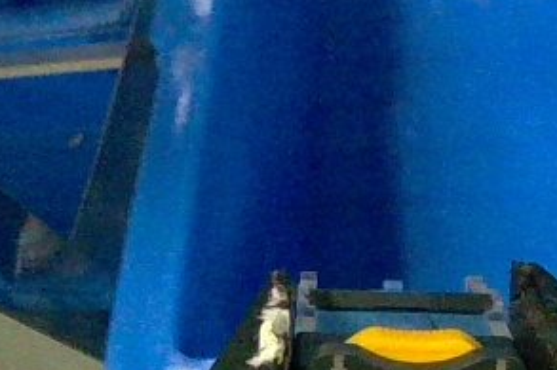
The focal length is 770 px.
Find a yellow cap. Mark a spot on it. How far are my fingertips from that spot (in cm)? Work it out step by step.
Where the fingertips would meet: at (405, 294), depth ≈ 10.0 cm
Yellow cap: at (394, 344), depth ≈ 8.6 cm
Forward = object depth − fingertip depth = 8.6 − 10.0 = -1.4 cm
Right of the fingertips ≈ -0.2 cm
Down from the fingertips ≈ 0.3 cm
Straight-line distance = √(forward² + right² + down²) = √((-1.4)² + (-0.2)² + 0.3²) = 1.4 cm
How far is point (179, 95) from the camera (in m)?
0.235
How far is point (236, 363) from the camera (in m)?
0.076
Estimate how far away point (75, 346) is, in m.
0.307
